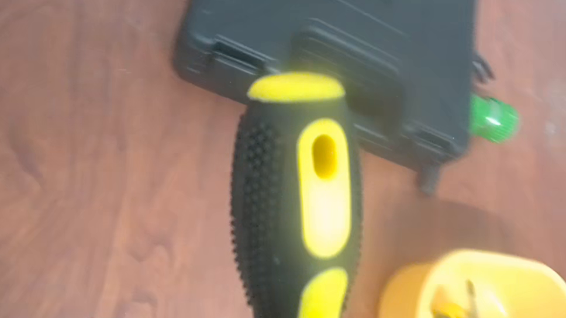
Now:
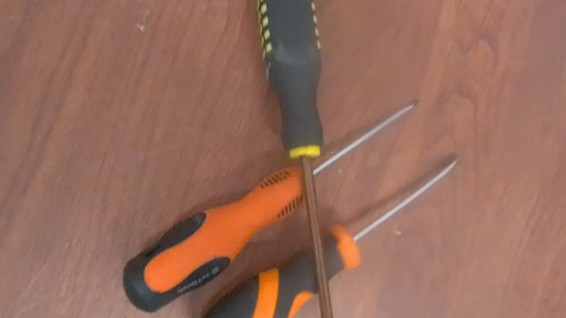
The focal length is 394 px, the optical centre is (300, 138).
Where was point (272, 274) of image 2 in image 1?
out of view
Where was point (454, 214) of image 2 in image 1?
out of view
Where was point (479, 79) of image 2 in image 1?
[156, 282]
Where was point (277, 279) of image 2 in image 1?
out of view
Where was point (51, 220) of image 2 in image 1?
out of view
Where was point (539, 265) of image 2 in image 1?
out of view
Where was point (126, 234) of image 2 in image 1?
out of view
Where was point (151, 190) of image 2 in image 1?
out of view
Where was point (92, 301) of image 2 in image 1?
out of view
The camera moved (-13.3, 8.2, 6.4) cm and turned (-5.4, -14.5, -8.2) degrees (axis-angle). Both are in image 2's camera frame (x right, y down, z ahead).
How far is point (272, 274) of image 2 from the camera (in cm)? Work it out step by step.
Same point in image 1: out of view, so can't triangulate
Depth ≈ 16.6 cm
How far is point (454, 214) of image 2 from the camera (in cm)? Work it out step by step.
Same point in image 1: out of view, so can't triangulate
Depth ≈ 20.3 cm
